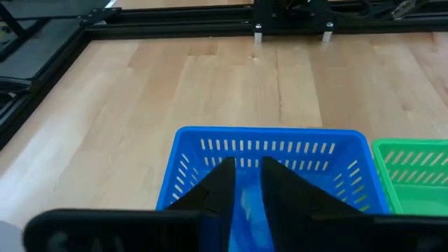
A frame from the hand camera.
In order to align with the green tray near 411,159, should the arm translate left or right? right
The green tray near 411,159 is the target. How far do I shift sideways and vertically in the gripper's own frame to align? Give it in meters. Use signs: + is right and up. [0.139, -0.030]
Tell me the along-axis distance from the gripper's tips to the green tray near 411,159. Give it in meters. 0.066
